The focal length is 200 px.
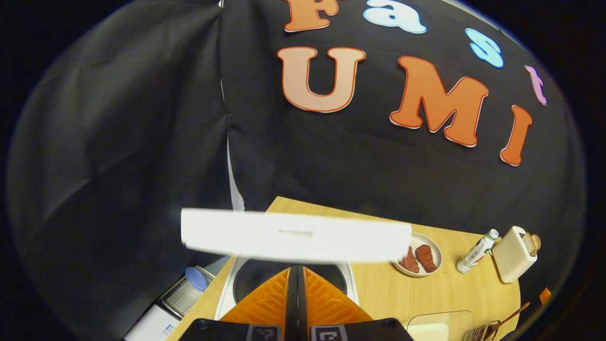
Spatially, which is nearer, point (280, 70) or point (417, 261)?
point (417, 261)

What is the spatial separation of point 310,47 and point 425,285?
3.204 feet

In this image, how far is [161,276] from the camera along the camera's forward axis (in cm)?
56.1

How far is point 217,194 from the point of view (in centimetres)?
97.8

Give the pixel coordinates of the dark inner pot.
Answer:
(256, 271)

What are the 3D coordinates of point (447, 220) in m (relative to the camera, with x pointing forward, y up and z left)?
(0.627, -0.213, -0.614)

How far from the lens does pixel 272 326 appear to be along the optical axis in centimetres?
5.5

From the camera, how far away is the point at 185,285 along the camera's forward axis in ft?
2.614

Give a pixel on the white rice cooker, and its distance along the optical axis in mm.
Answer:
(349,277), 298 mm

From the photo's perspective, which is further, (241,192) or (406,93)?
(241,192)

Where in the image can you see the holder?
(475,335)

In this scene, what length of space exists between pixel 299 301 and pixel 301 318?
0.017m

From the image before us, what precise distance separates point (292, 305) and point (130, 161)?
644 millimetres

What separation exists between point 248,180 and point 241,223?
938 millimetres

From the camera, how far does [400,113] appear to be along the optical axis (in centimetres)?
58.6

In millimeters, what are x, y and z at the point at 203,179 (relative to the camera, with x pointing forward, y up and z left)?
(844, -40, 472)

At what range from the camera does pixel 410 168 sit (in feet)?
2.131

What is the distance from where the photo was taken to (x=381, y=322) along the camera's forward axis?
0.055 meters

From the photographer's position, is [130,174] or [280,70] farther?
[280,70]

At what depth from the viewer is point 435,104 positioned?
512mm
